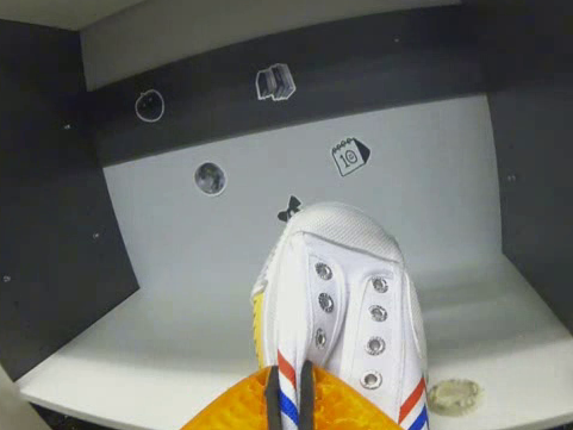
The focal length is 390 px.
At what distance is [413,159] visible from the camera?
38.8 cm

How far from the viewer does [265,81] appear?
1.286 ft

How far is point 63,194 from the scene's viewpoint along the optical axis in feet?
1.291

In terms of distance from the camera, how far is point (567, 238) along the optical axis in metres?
0.224

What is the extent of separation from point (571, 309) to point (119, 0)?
1.892 ft

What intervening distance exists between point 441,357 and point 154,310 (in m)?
0.339

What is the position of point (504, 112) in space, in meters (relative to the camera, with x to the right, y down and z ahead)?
(0.209, -0.110, 0.309)

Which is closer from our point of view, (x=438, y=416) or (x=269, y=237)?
(x=438, y=416)

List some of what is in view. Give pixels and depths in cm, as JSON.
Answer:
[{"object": "white shoe", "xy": [341, 304], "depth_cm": 15.4}, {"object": "small round disc", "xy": [454, 394], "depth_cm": 21.4}]

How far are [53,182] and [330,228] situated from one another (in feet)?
1.174

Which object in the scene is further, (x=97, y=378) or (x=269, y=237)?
(x=269, y=237)

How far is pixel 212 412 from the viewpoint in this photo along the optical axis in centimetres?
10.2

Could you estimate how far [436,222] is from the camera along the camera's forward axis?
0.406 metres

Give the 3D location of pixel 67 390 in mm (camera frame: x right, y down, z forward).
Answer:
(-202, 185, 274)

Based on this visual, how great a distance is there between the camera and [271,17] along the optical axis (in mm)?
366

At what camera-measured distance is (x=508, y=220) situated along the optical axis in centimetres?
36.6

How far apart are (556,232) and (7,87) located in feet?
1.774

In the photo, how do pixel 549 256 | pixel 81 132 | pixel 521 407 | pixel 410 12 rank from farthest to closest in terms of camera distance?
pixel 81 132 > pixel 410 12 > pixel 549 256 > pixel 521 407
